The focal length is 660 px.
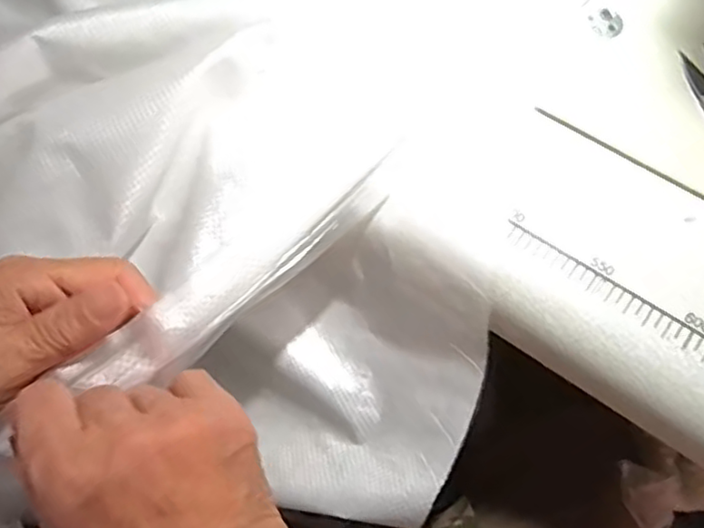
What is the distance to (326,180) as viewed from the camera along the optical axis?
319mm

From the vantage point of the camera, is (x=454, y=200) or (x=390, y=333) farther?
(x=390, y=333)

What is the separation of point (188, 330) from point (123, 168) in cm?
8.5

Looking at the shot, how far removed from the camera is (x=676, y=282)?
1.005ft

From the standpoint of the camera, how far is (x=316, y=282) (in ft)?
1.306

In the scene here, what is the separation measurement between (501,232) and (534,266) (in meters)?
0.023

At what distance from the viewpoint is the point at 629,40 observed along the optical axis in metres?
0.369

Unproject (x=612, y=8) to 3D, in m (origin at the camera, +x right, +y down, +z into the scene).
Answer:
(0.149, -0.146, 0.379)

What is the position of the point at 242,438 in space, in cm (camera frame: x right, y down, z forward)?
(-4.0, 6.5, 24.3)

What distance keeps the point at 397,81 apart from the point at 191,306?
16.1cm

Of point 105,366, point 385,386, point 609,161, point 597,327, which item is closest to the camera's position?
point 105,366

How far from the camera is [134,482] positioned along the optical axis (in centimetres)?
21.5

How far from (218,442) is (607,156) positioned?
24.0cm

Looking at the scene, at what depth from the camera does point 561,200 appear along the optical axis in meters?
0.330

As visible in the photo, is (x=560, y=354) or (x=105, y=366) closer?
(x=105, y=366)

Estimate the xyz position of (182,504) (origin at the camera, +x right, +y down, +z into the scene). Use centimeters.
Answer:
(-5.7, 8.1, 22.1)

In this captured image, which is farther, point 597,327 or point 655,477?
point 655,477

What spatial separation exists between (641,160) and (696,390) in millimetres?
121

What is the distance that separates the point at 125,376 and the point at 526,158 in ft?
0.716

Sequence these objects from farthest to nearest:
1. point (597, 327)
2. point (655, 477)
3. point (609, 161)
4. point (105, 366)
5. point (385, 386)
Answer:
point (655, 477) → point (385, 386) → point (609, 161) → point (597, 327) → point (105, 366)

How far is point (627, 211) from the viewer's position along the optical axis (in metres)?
0.325

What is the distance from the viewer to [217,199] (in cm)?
31.4

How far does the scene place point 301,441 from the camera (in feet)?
1.274
